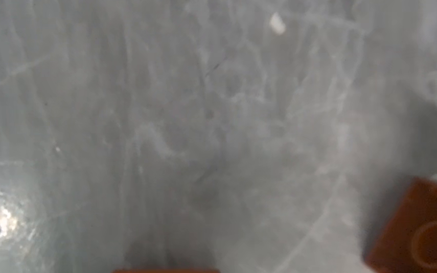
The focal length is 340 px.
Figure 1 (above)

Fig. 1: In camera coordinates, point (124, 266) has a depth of 106 millimeters.
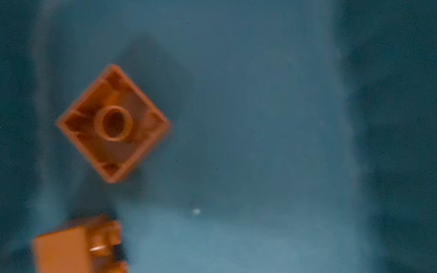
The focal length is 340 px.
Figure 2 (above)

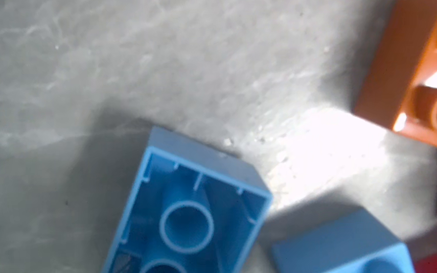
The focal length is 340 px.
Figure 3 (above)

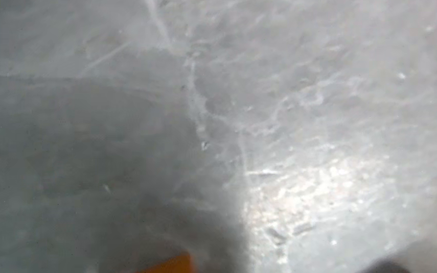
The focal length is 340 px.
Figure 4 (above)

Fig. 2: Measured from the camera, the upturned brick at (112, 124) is 135 millimeters away.
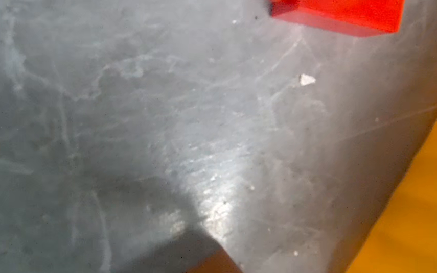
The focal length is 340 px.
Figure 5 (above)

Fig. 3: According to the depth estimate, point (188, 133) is 100 millimeters from the camera.
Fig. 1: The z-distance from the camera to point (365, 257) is 120 millimeters.
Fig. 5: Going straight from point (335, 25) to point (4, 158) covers 111 millimeters.
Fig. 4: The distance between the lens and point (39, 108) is 91 millimeters.
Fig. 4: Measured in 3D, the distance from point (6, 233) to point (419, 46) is 131 millimeters.
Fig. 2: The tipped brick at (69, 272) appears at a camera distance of 117 millimeters.
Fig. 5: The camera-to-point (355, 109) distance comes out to 136 millimeters.
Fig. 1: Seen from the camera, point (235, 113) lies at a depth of 107 millimeters.
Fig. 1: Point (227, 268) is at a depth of 112 millimeters.
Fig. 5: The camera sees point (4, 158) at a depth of 92 millimeters.
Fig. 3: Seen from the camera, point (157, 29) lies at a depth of 92 millimeters.
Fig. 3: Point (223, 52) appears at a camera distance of 95 millimeters.
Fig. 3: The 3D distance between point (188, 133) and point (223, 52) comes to 24 millimeters.
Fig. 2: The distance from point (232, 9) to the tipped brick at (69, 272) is 120 millimeters.
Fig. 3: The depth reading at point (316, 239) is 108 millimeters.
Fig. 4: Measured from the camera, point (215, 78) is 97 millimeters away.
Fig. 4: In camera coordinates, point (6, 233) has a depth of 96 millimeters.
